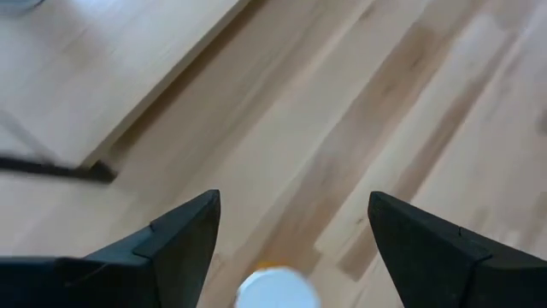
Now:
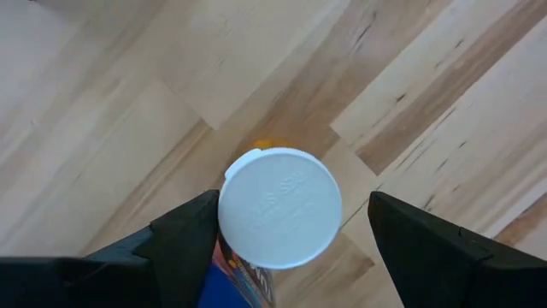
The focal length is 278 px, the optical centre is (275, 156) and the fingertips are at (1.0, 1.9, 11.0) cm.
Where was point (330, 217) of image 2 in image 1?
out of view
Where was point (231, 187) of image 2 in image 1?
[241, 305]
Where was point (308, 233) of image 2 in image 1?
out of view
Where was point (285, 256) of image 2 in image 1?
out of view
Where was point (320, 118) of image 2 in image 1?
[305, 240]
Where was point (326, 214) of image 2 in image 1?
out of view
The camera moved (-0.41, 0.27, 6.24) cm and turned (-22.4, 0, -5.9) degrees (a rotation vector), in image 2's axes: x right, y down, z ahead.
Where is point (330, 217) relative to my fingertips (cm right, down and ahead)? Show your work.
In image 1: out of view, so can't triangulate
Depth by eye ≈ 9.5 cm
Right of the camera = (x - centre x) × depth / focal length = (330 - 275) × 9.5 / 278 = 1.9 cm
Down from the camera = (y - centre y) × depth / focal length = (217 - 156) × 9.5 / 278 = 2.1 cm
Offset = (right, down, depth) - fingertips = (1.9, 2.1, 9.5) - (1.0, 1.9, 11.0) = (0.9, 0.2, -1.5) cm
Between the fingers? yes
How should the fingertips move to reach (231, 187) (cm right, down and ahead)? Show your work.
In image 1: (241, 305)
Lens distortion: small
With the camera's turn undone = (241, 305) rotated by (22.4, 0, 5.9) degrees = (237, 181)
Parallax in x = 237 - 231 = 6 px, too small to triangulate
Depth by eye ≈ 9.2 cm
Right of the camera = (x - centre x) × depth / focal length = (231 - 275) × 9.2 / 278 = -1.5 cm
Down from the camera = (y - centre y) × depth / focal length = (187 - 156) × 9.2 / 278 = 1.0 cm
Offset = (right, down, depth) - fingertips = (-1.5, 1.0, 9.2) - (1.0, 1.9, 11.0) = (-2.5, -0.9, -1.8) cm
Between the fingers? maybe
